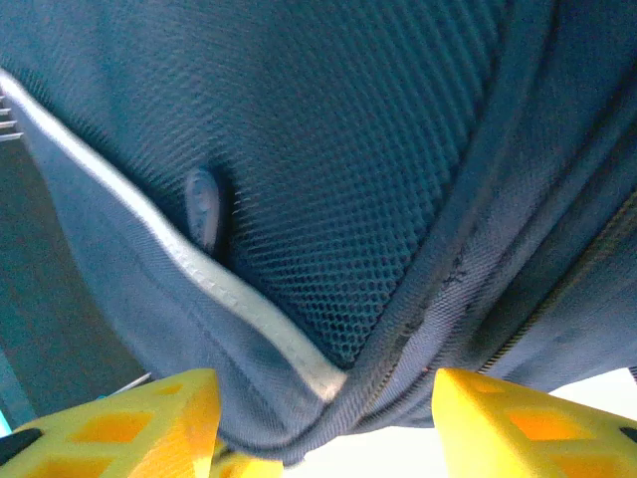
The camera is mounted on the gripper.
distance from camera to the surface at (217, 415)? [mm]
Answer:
Approx. 92 mm
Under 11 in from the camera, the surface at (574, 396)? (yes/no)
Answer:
Yes
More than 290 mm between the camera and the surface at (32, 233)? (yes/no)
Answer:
Yes
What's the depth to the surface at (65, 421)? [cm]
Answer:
Approx. 6.6 cm
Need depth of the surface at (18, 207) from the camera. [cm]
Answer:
Approx. 57.4 cm
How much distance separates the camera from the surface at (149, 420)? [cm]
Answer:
Approx. 6.7 cm
